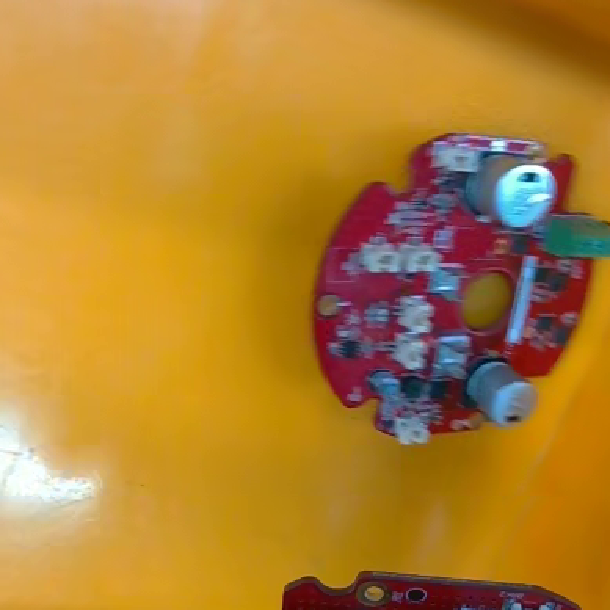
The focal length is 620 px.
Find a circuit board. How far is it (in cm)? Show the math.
Location: (388, 303)
Endpoints: (380, 428), (524, 140)
Span in pixels = √((524 − 380)² + (428 − 140)²) = 322 px
Physical span ≈ 9.1 cm
Distance from the camera = focal length × physical span ÷ span in pixels = 620 × 9.1 ÷ 322 = 17.5 cm
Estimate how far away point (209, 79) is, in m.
0.150
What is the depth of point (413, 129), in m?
0.164
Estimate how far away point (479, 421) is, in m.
0.202
